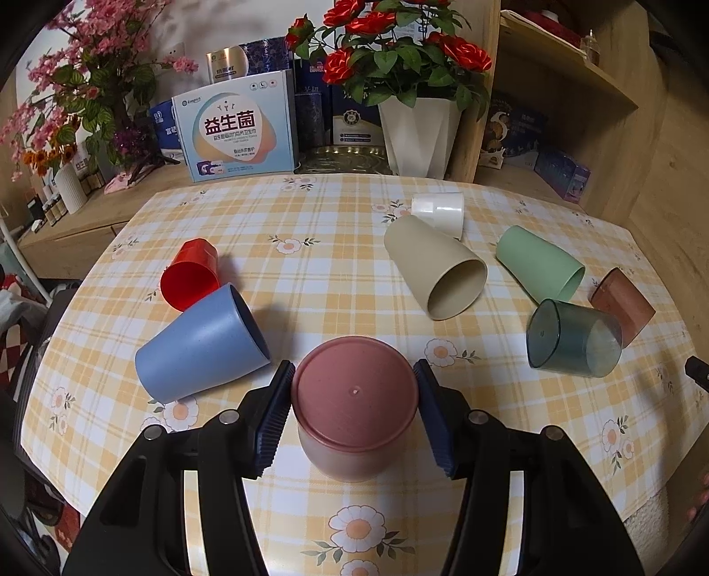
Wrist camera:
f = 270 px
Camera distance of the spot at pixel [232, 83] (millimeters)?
387 mm
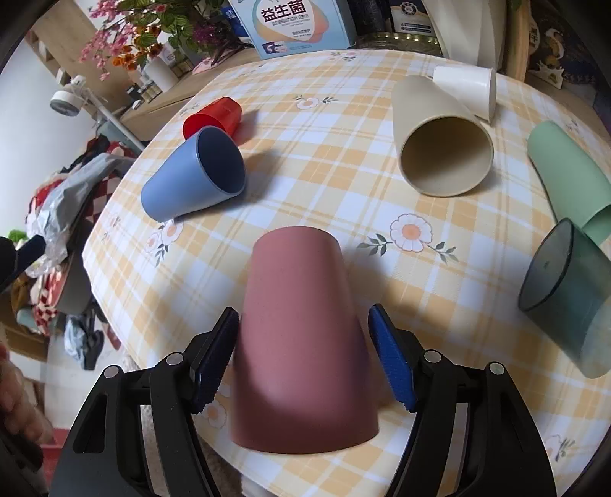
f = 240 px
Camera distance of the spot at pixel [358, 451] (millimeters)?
106 mm
